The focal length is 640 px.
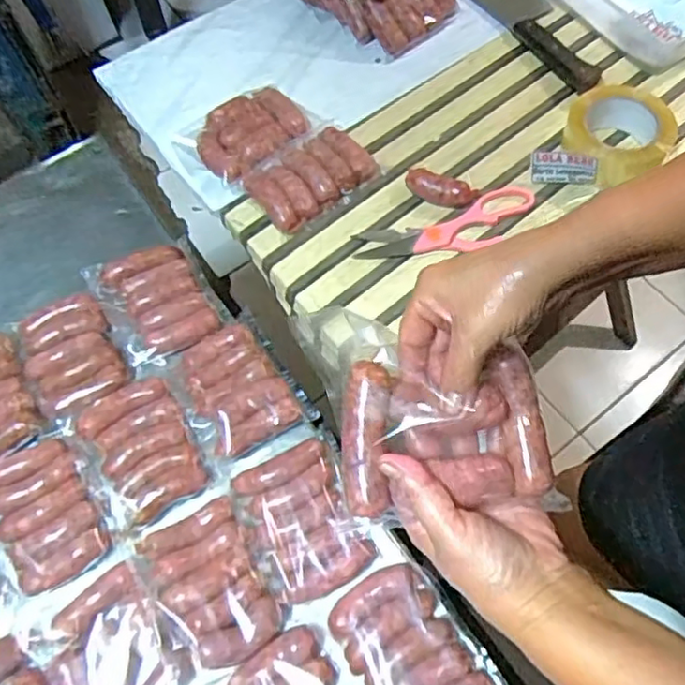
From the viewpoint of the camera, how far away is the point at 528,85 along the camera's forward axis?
73.6 cm

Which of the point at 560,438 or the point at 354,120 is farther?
the point at 560,438

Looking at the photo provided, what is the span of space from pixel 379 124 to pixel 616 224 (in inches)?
17.57

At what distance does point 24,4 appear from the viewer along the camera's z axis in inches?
53.80

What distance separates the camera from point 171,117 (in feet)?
2.554

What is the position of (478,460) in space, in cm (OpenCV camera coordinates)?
(8.6, 7.3, 39.9)

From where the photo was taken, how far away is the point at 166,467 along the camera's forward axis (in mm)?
628

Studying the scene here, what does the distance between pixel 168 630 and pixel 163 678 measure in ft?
0.115

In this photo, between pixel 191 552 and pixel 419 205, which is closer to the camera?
pixel 191 552

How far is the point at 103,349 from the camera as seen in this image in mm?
688

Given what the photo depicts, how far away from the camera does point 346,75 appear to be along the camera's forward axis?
2.535ft

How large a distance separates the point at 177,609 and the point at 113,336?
0.286 m

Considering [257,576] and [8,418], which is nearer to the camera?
[257,576]

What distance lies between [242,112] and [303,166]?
0.114 meters

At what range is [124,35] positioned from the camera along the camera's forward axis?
1960 millimetres

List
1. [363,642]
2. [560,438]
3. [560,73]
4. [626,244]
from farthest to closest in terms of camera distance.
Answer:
[560,438] → [560,73] → [363,642] → [626,244]

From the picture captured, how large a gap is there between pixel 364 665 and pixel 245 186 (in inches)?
18.55

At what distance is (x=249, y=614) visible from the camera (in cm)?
57.0

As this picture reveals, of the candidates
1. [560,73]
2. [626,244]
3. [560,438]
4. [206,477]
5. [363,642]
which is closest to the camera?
[626,244]

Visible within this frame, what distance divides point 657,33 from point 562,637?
72.7 centimetres

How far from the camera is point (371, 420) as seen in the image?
39.3 cm

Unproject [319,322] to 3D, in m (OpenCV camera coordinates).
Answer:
(-0.022, -0.021, 0.643)

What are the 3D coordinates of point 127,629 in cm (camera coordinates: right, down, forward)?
(-17.4, 23.4, 56.2)
